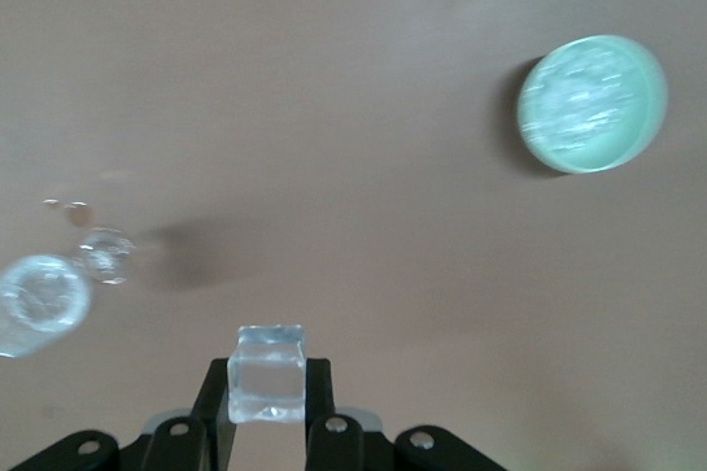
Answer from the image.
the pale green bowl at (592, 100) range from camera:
21 inches.
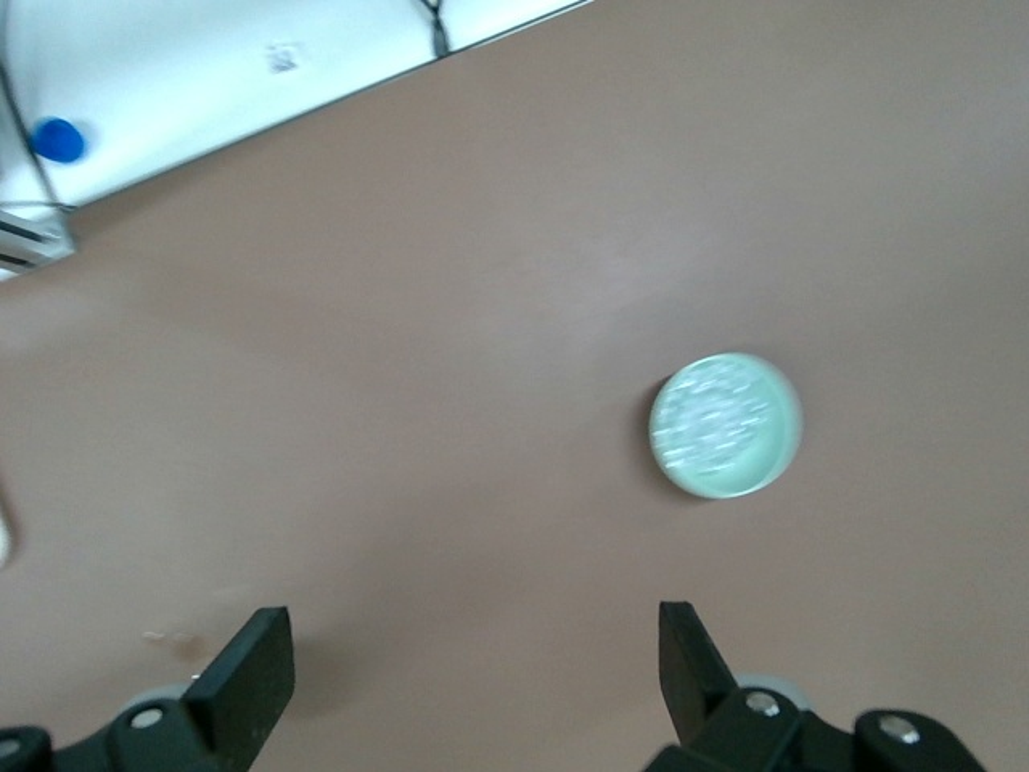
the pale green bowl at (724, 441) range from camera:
24 inches.
